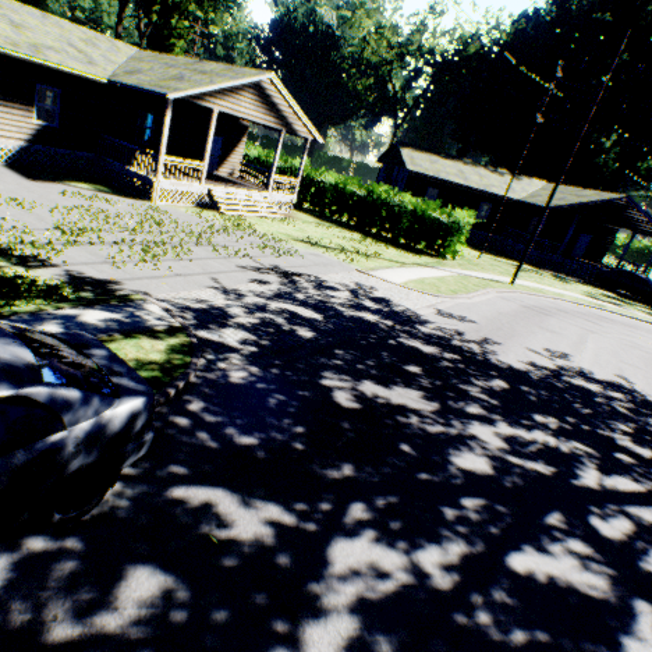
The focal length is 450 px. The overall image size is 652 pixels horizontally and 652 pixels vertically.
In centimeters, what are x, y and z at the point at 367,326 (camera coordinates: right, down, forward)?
(104, 0, 1195)

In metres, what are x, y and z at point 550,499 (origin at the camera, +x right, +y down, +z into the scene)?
(3.38, 2.62, 7.21)

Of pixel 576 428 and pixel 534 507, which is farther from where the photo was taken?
pixel 576 428

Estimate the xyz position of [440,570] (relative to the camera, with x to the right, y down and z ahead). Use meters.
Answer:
(1.26, 2.72, 5.21)

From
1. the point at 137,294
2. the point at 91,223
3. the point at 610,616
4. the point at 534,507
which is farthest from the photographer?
the point at 91,223

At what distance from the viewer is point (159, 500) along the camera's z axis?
4.82 metres

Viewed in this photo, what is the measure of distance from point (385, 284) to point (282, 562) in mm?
12994

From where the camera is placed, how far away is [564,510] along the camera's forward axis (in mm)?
7056

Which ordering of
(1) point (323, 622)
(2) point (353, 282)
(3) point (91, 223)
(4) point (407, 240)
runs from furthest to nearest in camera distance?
(4) point (407, 240) → (2) point (353, 282) → (3) point (91, 223) → (1) point (323, 622)

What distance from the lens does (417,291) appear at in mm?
17170

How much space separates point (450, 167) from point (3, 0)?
33706 mm

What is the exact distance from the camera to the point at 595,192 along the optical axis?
3809cm

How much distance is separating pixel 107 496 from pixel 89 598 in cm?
113

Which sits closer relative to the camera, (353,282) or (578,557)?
(578,557)

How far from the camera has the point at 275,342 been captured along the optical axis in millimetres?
9391

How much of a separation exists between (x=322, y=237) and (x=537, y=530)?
18.1 metres

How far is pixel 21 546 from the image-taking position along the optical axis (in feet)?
12.7

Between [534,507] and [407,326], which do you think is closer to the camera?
[534,507]

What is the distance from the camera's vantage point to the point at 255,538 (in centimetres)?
479

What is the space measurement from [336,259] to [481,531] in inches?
547

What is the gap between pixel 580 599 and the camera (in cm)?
551

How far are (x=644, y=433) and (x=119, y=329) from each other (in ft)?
37.7

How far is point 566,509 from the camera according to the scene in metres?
7.10
